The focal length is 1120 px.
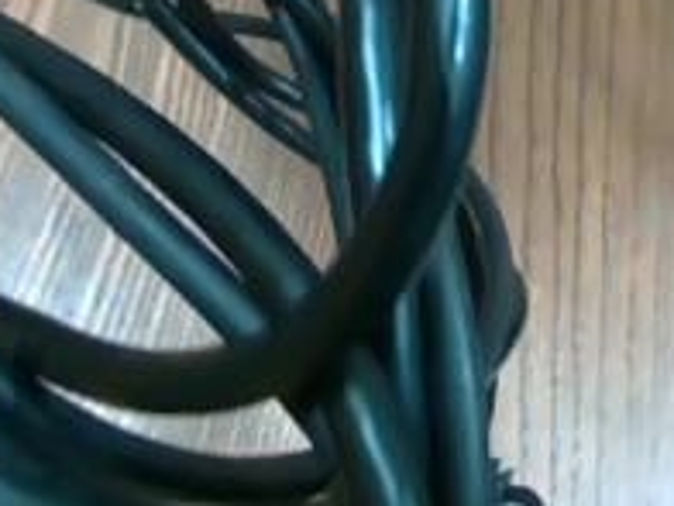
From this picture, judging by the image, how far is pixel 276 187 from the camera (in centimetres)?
35.6

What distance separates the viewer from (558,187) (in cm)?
36.2

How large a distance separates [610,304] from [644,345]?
0.055 feet

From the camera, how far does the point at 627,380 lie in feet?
1.131

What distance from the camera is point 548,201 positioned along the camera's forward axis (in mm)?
360

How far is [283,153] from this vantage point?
1.178ft

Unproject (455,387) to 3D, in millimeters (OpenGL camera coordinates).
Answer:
(10, -11, -94)

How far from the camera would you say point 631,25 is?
38.0 cm

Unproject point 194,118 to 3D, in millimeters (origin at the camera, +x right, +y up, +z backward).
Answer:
(-45, 43, -362)

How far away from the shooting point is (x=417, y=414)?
93mm

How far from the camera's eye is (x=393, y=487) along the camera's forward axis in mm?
88

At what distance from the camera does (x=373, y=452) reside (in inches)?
3.51

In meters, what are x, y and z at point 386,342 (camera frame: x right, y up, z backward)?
(0.004, -0.007, -0.094)
